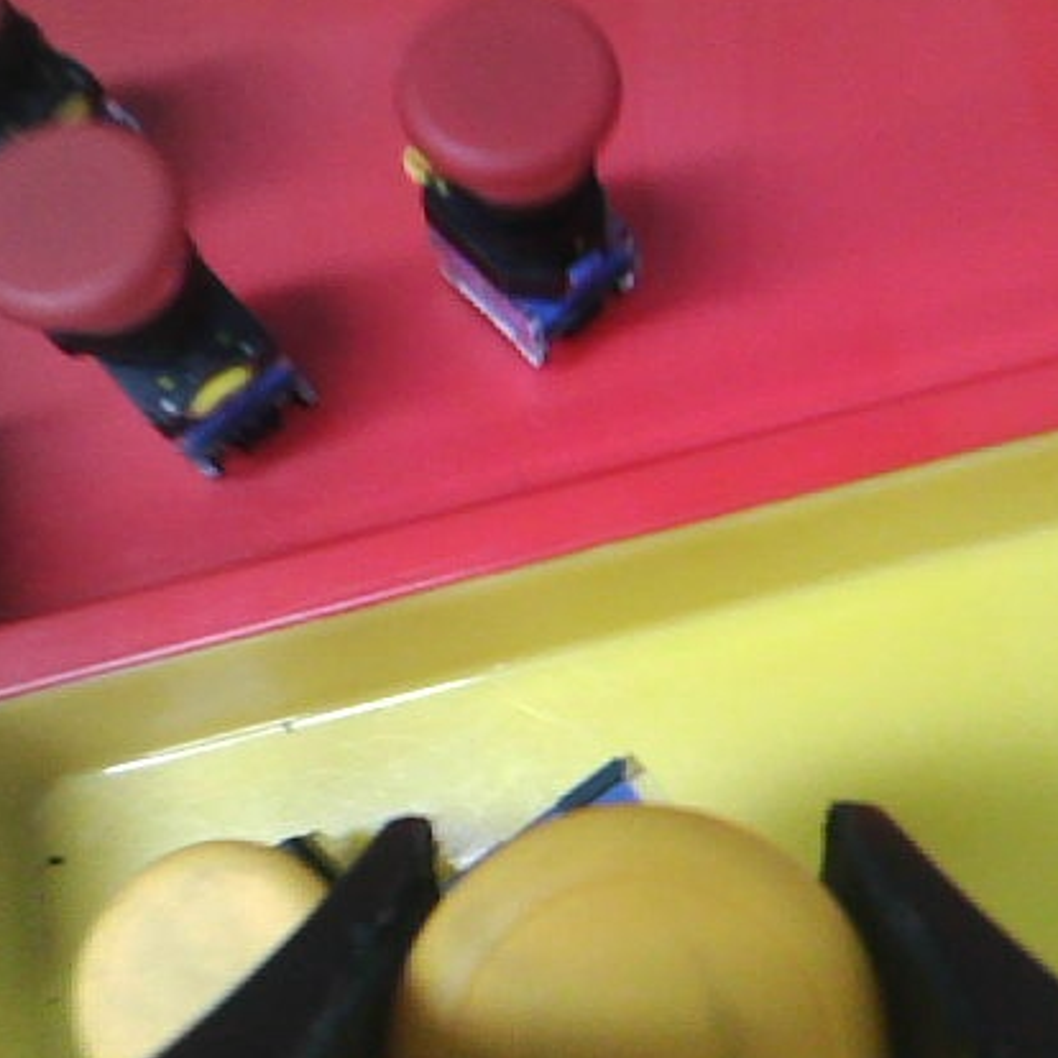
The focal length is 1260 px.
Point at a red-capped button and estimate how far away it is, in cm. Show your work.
Location: (512, 83)
Edges: (411, 43), (601, 138)
Span in the image = sqrt((601 - 411)^2 + (138 - 43)^2) = 212 px
True span ≈ 3.7 cm
Distance = focal length * true span / span in the image = 1260 * 3.7 / 212 = 22.0 cm
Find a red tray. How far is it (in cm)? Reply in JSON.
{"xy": [949, 218], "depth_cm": 28.7}
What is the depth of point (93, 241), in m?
0.207
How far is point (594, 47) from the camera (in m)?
0.215
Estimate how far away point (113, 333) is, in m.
0.216
